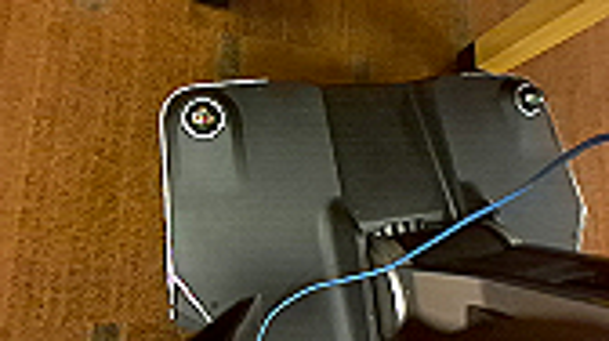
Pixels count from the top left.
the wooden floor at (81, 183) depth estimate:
0.645 meters.
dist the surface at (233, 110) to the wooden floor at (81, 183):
0.409 meters.
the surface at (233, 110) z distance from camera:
0.447 meters.
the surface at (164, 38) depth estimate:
0.714 meters.
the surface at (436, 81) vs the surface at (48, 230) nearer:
The surface at (436, 81).
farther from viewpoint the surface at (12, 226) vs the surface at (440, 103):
The surface at (12, 226).
